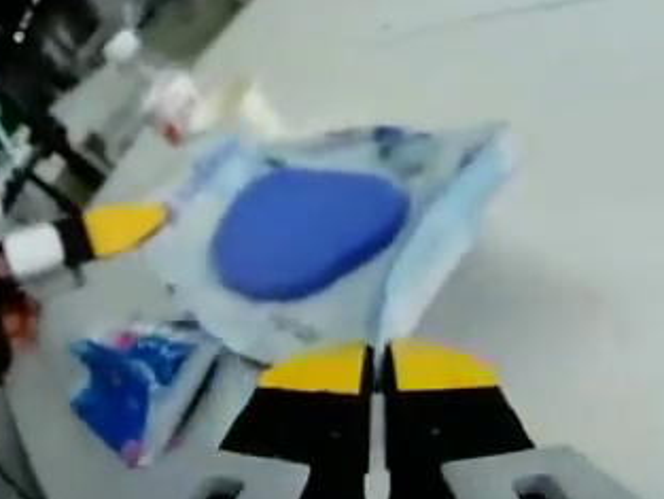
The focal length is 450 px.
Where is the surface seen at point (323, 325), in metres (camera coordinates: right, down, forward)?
(-0.003, 0.026, 0.148)

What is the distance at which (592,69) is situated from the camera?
23.6cm

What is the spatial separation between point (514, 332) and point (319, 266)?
9.9cm

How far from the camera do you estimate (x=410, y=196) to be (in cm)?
16.3

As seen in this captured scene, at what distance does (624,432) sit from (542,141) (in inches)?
6.70

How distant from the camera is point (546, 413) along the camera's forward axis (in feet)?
0.547

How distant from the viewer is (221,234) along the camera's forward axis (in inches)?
8.34

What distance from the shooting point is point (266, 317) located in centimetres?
16.8

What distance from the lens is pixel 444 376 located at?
0.095 metres

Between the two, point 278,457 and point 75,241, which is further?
point 75,241

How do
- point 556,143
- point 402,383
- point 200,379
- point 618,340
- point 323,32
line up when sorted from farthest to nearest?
point 323,32 → point 200,379 → point 556,143 → point 618,340 → point 402,383

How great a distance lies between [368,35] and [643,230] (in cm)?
36.5

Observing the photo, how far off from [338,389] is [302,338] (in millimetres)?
56

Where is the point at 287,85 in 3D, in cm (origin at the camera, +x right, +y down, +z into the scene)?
(-5.2, -18.3, 48.3)

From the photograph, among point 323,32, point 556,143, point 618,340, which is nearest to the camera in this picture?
point 618,340

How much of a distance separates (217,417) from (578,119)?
11.33 inches

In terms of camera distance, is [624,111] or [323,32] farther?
[323,32]

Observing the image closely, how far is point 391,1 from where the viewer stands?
0.459m

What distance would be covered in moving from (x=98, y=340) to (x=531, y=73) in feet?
1.517

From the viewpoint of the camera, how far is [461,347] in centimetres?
20.8

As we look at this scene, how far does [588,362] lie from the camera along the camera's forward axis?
0.545 feet

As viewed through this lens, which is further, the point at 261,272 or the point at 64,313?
the point at 64,313

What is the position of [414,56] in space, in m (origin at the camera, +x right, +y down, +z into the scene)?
(0.073, -0.168, 0.362)
